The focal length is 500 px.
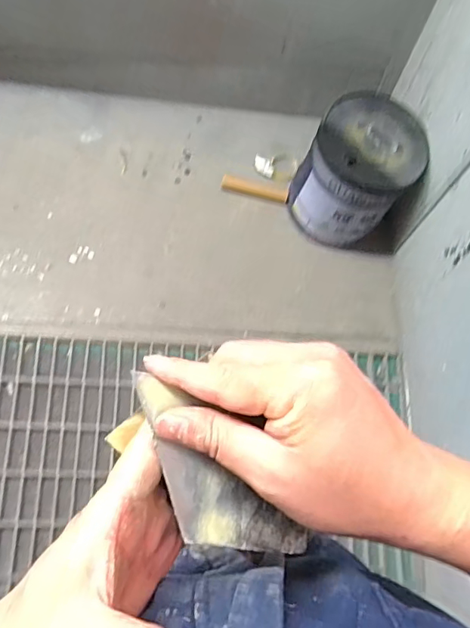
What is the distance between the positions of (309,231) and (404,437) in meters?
1.202

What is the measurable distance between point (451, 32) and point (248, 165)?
0.588 metres

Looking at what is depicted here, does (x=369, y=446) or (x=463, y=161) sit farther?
(x=463, y=161)

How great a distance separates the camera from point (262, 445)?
0.217m

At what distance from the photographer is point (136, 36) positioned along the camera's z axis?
4.281ft

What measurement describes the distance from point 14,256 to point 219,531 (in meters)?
1.222

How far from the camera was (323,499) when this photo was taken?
20.7cm

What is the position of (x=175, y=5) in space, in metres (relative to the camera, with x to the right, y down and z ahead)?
(-0.144, -0.749, 1.223)

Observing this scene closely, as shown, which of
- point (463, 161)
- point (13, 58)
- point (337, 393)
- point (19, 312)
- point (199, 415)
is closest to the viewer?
point (337, 393)

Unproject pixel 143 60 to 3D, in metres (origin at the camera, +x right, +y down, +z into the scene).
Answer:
(-0.251, -0.691, 1.374)

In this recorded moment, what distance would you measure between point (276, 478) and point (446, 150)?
1.072m

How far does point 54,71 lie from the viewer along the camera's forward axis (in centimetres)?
141.8

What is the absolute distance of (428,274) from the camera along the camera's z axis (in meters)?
1.186

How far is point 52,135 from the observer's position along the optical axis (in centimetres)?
140.3

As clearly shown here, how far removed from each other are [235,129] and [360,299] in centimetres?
61.7

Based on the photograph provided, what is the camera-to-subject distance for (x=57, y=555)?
0.216 metres

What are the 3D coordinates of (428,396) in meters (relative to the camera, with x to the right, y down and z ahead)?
(0.463, 0.198, 1.206)

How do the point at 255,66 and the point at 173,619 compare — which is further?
the point at 255,66

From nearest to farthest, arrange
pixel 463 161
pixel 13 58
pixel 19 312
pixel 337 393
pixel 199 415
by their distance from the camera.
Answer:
pixel 337 393, pixel 199 415, pixel 463 161, pixel 19 312, pixel 13 58

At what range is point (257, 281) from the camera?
137.9cm

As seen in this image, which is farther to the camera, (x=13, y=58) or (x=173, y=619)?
(x=13, y=58)

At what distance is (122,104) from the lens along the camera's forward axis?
4.839 ft

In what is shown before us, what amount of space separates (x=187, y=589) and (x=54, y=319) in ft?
3.630
